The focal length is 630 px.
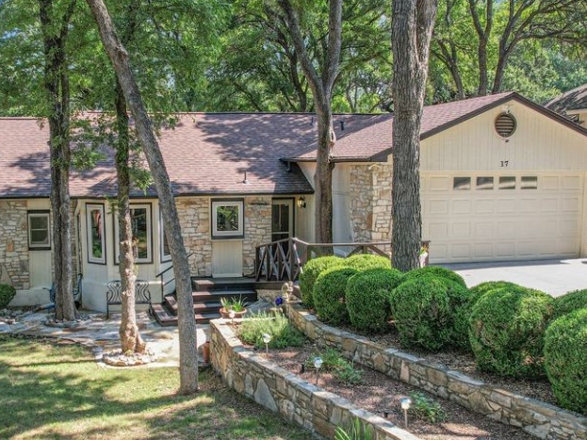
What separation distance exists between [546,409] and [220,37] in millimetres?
8619

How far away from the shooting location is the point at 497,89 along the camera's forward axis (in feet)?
79.6

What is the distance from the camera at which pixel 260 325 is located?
371 inches

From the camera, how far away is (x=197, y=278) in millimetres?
14572

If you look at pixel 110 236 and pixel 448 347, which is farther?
pixel 110 236

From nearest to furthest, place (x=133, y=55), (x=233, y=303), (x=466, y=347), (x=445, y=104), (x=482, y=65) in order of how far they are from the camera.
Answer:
(x=466, y=347) < (x=133, y=55) < (x=233, y=303) < (x=445, y=104) < (x=482, y=65)

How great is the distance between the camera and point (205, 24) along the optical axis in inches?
405

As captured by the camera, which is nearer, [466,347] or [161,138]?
[466,347]

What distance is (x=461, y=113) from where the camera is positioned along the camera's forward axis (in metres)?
14.1

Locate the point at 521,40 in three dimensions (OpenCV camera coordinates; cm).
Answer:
(878, -699, 2609)

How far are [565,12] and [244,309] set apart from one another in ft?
54.4

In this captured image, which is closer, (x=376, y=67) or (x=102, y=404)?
(x=102, y=404)

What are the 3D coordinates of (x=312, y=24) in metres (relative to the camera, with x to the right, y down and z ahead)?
(0.48, -5.56, 18.20)

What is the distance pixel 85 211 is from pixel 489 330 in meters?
10.5

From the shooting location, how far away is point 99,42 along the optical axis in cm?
1062

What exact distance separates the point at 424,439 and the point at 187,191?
9.70 m

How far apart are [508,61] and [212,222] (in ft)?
74.4

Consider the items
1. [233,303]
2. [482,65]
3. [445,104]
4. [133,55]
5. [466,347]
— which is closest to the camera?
[466,347]

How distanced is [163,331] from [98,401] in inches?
161

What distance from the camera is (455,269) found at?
542 inches

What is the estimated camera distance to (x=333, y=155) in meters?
14.7

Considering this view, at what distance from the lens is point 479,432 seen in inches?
238

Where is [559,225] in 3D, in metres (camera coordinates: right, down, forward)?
(6.06, 0.14, 15.46)
